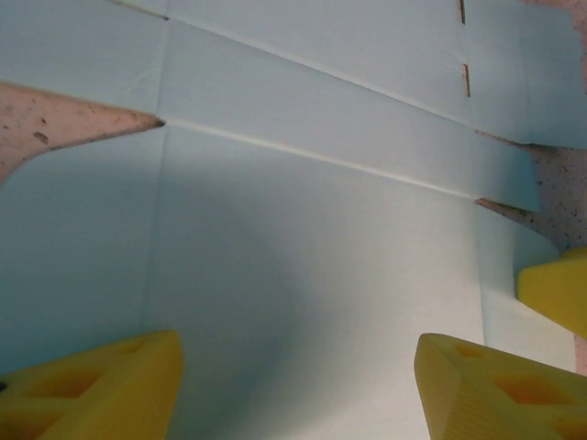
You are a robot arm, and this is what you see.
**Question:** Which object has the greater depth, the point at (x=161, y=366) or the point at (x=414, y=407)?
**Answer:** The point at (x=414, y=407)

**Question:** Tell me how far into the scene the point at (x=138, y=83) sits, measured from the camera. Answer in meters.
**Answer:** 0.113 m

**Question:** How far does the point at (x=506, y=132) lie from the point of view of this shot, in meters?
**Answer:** 0.195 m

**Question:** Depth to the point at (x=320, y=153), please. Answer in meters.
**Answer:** 0.138 m

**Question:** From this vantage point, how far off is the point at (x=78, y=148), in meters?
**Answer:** 0.102 m

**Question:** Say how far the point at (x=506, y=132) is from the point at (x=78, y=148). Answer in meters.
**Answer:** 0.204 m

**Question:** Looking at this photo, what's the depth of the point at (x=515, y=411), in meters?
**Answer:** 0.056 m

